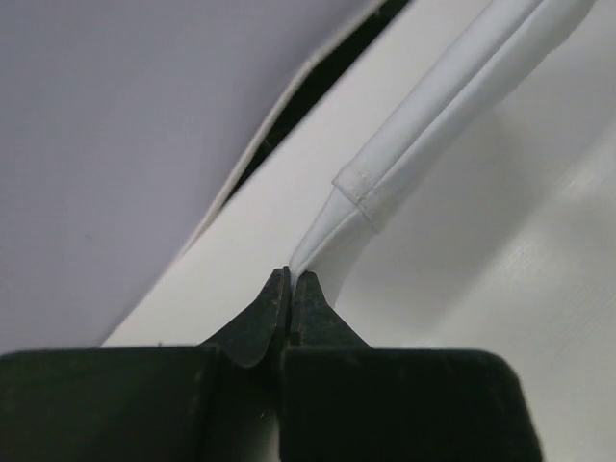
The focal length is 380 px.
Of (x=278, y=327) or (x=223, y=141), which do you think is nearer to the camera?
(x=278, y=327)

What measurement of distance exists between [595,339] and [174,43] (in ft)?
1.795

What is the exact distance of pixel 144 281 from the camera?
0.617 metres

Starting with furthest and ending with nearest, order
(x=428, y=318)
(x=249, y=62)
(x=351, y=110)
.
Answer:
1. (x=351, y=110)
2. (x=249, y=62)
3. (x=428, y=318)

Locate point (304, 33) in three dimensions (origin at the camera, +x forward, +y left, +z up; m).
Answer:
(0.541, 0.009, 0.294)

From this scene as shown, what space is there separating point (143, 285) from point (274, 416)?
62.2 cm

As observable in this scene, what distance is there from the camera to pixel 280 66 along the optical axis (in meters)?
0.550

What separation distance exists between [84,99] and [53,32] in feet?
0.223

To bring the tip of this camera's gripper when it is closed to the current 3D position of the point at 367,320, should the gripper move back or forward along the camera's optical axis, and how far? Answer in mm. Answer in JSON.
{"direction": "forward", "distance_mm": 322}

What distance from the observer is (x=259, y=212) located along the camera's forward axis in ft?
1.910

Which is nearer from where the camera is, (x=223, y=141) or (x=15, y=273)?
(x=15, y=273)

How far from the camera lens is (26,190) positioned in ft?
1.348

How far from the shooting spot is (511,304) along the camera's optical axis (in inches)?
16.29

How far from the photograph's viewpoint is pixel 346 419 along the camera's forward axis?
3.0 cm

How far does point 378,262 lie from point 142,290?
15.57 inches

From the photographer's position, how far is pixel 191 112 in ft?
1.613

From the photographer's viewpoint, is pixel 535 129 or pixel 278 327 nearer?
pixel 278 327

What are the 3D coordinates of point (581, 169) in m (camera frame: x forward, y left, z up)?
(0.426, -0.310, 0.076)

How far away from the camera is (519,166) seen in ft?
1.488

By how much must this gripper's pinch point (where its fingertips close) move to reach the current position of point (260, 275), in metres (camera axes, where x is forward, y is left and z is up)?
(0.399, 0.067, -0.041)

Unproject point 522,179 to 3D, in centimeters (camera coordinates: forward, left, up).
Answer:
(44.8, -25.3, 6.8)

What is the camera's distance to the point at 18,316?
0.498 m

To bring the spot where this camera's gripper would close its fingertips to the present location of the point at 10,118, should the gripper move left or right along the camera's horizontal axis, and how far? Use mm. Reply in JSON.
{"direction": "left", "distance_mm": 284}

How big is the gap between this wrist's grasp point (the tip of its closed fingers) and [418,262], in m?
0.348

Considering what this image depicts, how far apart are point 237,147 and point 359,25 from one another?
0.928 ft

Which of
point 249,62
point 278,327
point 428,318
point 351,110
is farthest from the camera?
point 351,110

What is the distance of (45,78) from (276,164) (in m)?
0.314
